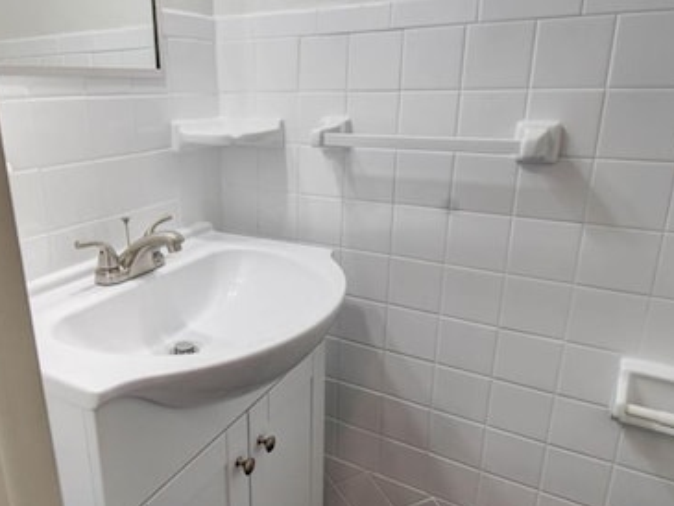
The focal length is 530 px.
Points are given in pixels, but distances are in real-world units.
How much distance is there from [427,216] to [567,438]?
53 cm

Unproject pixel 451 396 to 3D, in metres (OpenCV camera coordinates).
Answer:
(0.25, 0.32, 1.23)

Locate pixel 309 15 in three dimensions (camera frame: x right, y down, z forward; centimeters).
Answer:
(-6, -51, 114)

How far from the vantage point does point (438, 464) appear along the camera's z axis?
1.29 meters

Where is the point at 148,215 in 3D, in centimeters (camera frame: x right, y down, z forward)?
(-43, -9, 116)

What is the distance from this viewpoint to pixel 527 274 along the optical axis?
1.10 meters

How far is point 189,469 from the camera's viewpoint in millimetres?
821

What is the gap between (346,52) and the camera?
1.13 meters

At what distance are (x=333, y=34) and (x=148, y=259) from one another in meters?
0.62

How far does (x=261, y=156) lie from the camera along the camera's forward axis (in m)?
1.28

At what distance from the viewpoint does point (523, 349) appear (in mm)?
1138

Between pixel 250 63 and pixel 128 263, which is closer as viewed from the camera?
pixel 128 263

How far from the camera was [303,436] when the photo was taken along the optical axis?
118 centimetres

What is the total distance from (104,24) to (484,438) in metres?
1.20

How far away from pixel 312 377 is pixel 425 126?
58cm

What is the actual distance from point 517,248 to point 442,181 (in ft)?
0.64

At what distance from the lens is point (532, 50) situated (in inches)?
39.1

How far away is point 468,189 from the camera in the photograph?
1.10 m

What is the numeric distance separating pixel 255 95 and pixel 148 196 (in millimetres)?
352

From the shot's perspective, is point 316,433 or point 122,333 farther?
point 316,433
